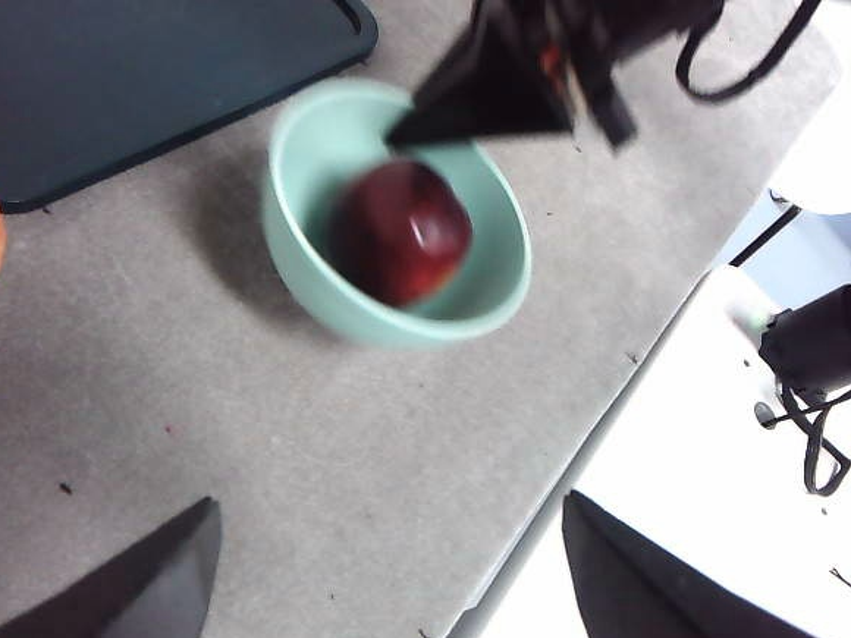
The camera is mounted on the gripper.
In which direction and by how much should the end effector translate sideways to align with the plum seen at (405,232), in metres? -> right 0.004 m
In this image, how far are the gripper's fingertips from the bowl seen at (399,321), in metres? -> 0.153 m
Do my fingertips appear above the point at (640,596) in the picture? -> yes
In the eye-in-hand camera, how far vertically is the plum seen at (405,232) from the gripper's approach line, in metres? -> up 0.019 m
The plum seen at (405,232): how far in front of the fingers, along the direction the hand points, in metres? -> 0.181 m
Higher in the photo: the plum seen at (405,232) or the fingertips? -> the plum seen at (405,232)
